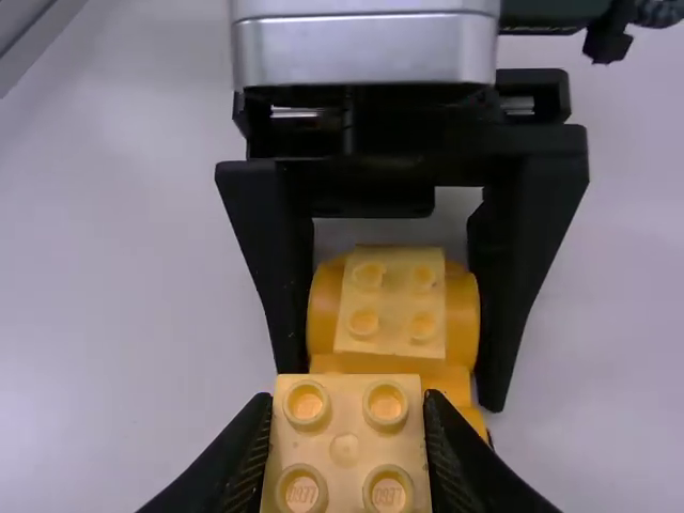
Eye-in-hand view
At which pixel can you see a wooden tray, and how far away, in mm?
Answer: not found
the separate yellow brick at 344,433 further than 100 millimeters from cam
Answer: no
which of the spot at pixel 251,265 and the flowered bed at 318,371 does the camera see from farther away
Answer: no flowered bed in view
